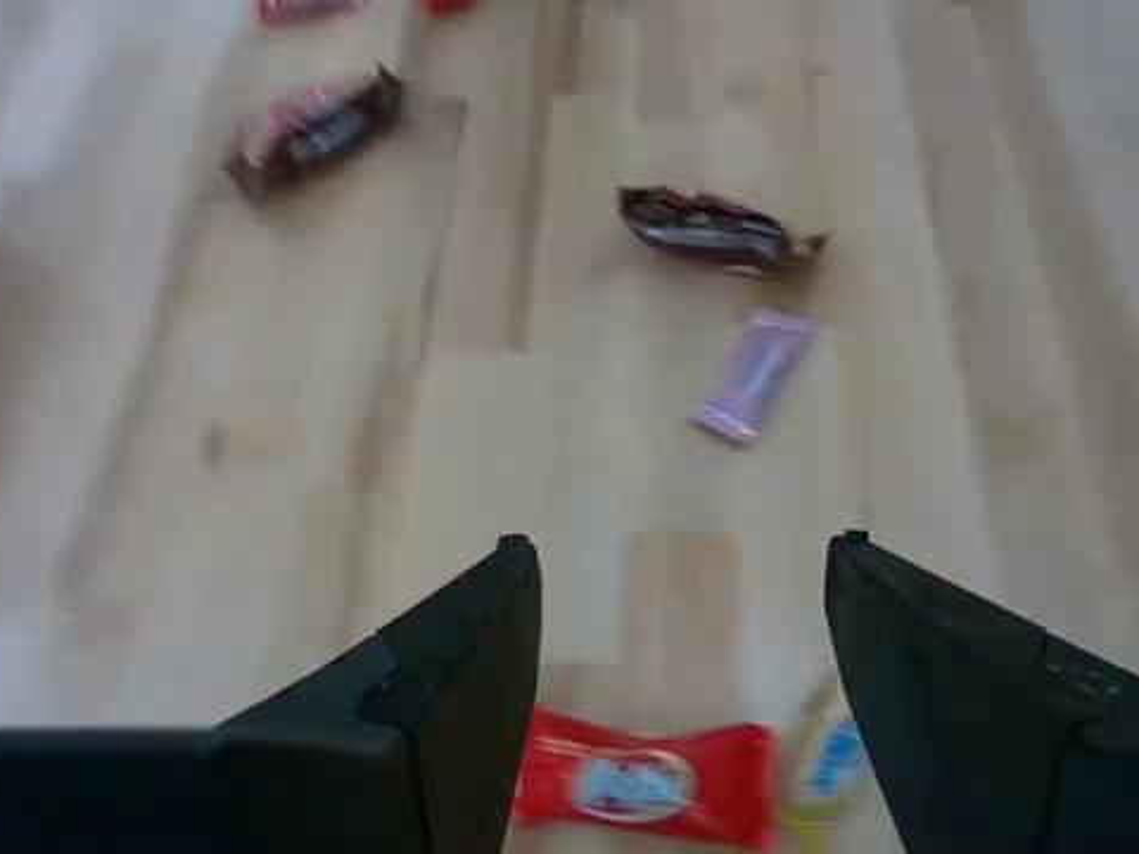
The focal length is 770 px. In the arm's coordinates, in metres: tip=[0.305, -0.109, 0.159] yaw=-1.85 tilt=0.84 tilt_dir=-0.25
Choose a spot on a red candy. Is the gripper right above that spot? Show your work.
Red candy: pixel (646, 779)
Where the gripper would land: (663, 727)
Offset right in the picture ~ -0.006 m
Offset up in the picture ~ -0.017 m
Picture right, in the arm's axes = (cos(yaw), sin(yaw)) = (cos(-1.85), sin(-1.85)) = (-0.276, -0.961)
Picture up, in the arm's axes = (-sin(yaw), cos(yaw)) = (0.961, -0.276)
Move = offset right * picture right + offset up * picture up = -0.006 * (-0.276, -0.961) + (-0.017) * (0.961, -0.276) = (-0.015, 0.010) m
Target = tip + move = (0.305, -0.109) + (-0.015, 0.010) = (0.290, -0.099) m
Distance to move = sqrt((-0.015)**2 + 0.010**2) = 0.018 m
Lined up (within 0.02 m)? 0.018 < 0.02, so yes
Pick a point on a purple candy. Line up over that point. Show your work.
Purple candy: pixel (753, 378)
Where the gripper would land: (663, 727)
Offset right in the picture ~ 0.039 m
Offset up in the picture ~ 0.130 m
Picture right, in the arm's axes = (cos(yaw), sin(yaw)) = (cos(-1.85), sin(-1.85)) = (-0.276, -0.961)
Picture up, in the arm's axes = (-sin(yaw), cos(yaw)) = (0.961, -0.276)
Move = offset right * picture right + offset up * picture up = 0.039 * (-0.276, -0.961) + 0.130 * (0.961, -0.276) = (0.114, -0.073) m
Target = tip + move = (0.305, -0.109) + (0.114, -0.073) = (0.419, -0.182) m
Distance to move = sqrt(0.114**2 + (-0.073)**2) = 0.135 m
Lined up before moving (within 0.02 m)? 0.135 >= 0.02, so no
